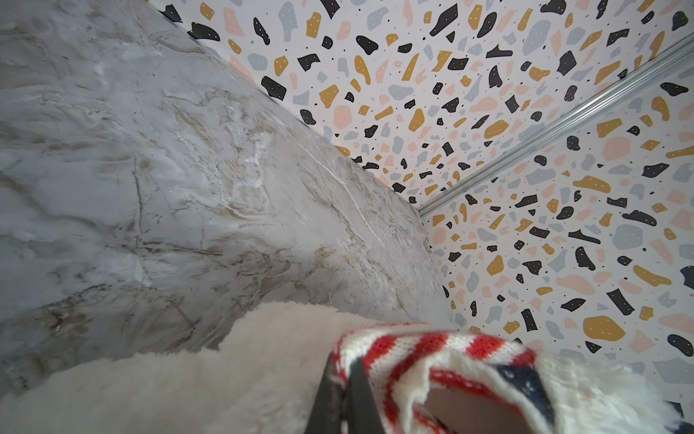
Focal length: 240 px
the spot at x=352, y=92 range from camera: 0.591 m
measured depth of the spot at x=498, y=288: 0.732 m
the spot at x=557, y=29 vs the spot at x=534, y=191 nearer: The spot at x=557, y=29
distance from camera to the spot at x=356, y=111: 0.629 m
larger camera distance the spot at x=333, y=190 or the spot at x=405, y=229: The spot at x=405, y=229
